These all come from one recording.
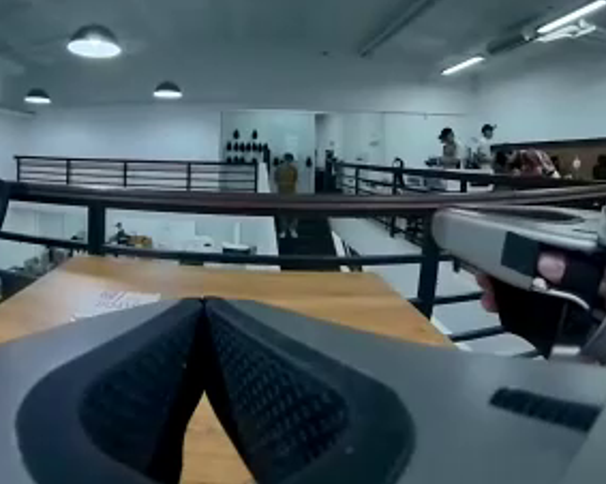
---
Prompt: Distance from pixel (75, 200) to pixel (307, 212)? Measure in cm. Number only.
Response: 91.6

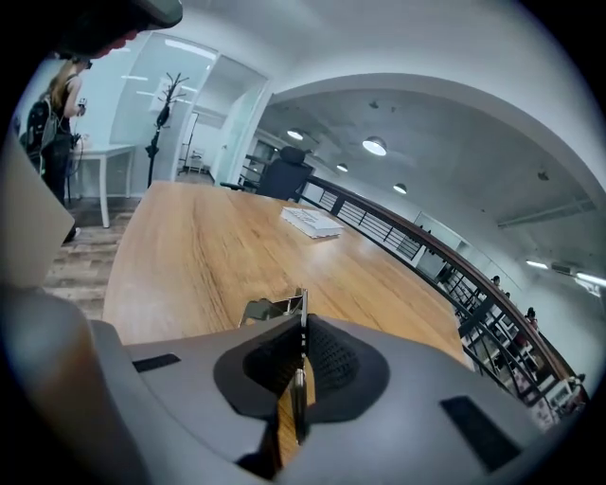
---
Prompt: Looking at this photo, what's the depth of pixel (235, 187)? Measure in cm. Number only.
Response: 134.1

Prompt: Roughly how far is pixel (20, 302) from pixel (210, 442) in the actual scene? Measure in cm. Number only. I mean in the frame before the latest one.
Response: 59.5

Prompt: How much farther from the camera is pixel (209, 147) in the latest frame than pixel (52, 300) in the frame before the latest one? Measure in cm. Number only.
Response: 379.7

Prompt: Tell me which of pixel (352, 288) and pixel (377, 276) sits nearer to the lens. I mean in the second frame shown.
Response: pixel (352, 288)

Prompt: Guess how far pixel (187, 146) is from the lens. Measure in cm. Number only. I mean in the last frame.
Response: 389.6

